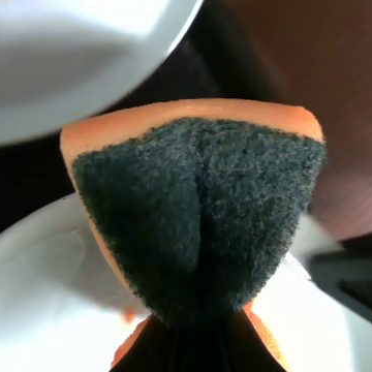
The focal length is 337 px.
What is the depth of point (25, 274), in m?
0.119
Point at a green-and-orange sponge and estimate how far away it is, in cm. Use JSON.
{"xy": [200, 207], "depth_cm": 6.7}
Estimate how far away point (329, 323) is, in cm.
16.1
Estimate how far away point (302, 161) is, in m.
0.071
